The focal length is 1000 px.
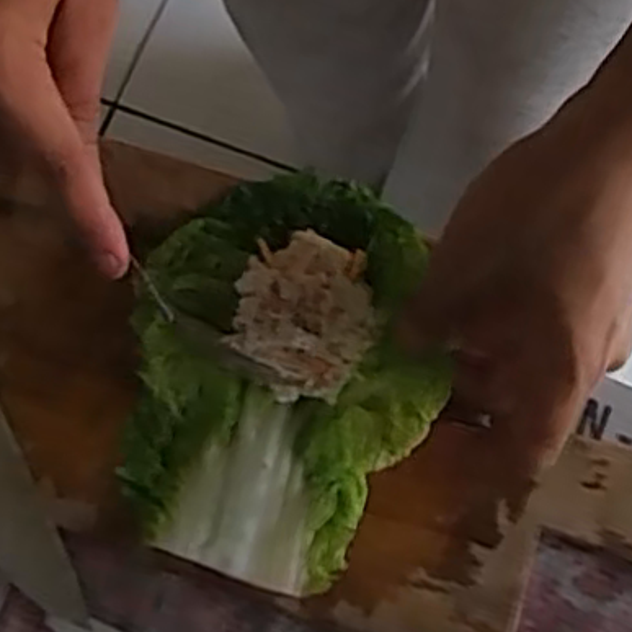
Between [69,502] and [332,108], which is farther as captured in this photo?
[332,108]

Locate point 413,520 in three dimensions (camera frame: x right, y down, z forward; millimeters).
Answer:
(38, 78, 395)

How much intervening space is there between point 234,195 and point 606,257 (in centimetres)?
17.0

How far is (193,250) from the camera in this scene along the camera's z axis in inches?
16.65

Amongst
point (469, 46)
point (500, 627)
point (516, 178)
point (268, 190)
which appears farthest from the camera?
point (469, 46)

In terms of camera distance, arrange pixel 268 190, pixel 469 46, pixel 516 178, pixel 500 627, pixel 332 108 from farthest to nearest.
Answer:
pixel 332 108
pixel 469 46
pixel 268 190
pixel 500 627
pixel 516 178

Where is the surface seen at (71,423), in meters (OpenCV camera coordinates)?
(-0.098, 0.043, 0.405)

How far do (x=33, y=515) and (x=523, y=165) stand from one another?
0.228 m

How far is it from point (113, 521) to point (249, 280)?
4.20 inches

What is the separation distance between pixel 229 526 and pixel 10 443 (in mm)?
93

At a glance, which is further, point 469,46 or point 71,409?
point 469,46

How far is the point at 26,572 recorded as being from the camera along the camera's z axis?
0.393 metres

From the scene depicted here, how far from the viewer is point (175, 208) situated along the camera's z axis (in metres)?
0.428

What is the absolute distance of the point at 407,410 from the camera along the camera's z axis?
1.305ft

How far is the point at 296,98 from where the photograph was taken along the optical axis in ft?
3.283

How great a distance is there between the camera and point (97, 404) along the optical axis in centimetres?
40.8

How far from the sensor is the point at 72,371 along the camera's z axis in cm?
41.4

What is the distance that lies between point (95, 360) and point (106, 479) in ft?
0.163

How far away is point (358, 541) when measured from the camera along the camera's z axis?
0.393 m

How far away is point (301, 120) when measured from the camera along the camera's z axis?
1039 millimetres

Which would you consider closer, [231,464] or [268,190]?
[231,464]

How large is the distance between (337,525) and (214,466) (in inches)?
2.06

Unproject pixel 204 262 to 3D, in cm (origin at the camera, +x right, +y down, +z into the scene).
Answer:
(-4.7, -2.3, 42.4)
